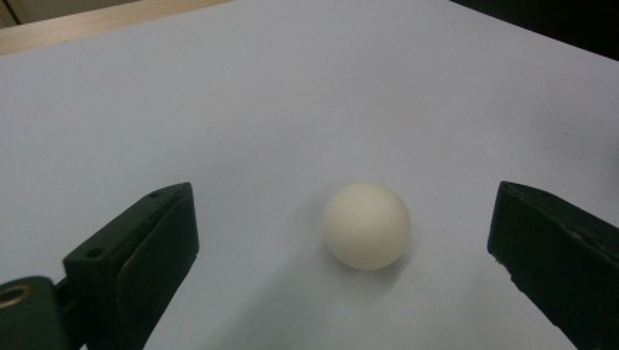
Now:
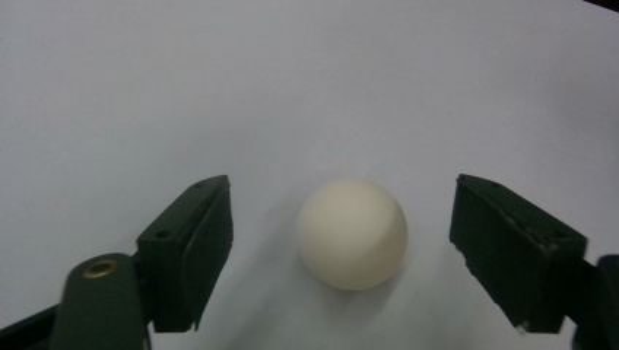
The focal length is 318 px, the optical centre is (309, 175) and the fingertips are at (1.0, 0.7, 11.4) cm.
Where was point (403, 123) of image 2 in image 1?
[411, 142]
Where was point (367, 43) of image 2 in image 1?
[377, 78]
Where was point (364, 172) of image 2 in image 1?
[378, 180]
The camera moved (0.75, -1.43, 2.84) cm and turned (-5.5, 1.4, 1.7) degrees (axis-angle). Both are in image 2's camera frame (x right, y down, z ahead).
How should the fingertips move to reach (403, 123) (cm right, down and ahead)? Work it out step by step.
Match in image 1: (411, 142)
Lens distortion: small
With the camera's turn undone = (411, 142) rotated by (5.5, -1.4, -1.7) degrees = (402, 108)
Disparity in y = 108 - 123 = -15 px
Pixels from centre = 108 - 175 = -67 px
Depth = (focal length × move down - pixels from centre × move ahead) / disparity = (318 × (-1.43) - (-67) × 2.84) / (-15) = (-454.74 - (-190.28)) / (-15) = -264.46 / (-15) = 17.6 cm
Right of the camera = (x - centre x) × depth / focal length = (403 - 309) × 17.6 / 318 = 5.2 cm
Down from the camera = (y - centre y) × depth / focal length = (123 - 175) × 17.6 / 318 = -2.9 cm
Offset = (right, down, depth) - fingertips = (5.2, -2.9, 17.6) - (1.0, 0.7, 11.4) = (4.2, -3.6, 6.2) cm
Is that point where the fingertips would close? no
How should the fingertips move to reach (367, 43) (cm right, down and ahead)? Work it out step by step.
Match in image 1: (377, 78)
Lens distortion: small
With the camera's turn undone = (377, 78) rotated by (5.5, -1.4, -1.7) degrees = (368, 42)
Disparity in x = 368 - 367 = 1 px, too small to triangulate
Depth by eye ≈ 22.9 cm
Right of the camera = (x - centre x) × depth / focal length = (367 - 309) × 22.9 / 318 = 4.2 cm
Down from the camera = (y - centre y) × depth / focal length = (43 - 175) × 22.9 / 318 = -9.5 cm
Offset = (right, down, depth) - fingertips = (4.2, -9.5, 22.9) - (1.0, 0.7, 11.4) = (3.2, -10.2, 11.5) cm
Is that point where the fingertips would close? no
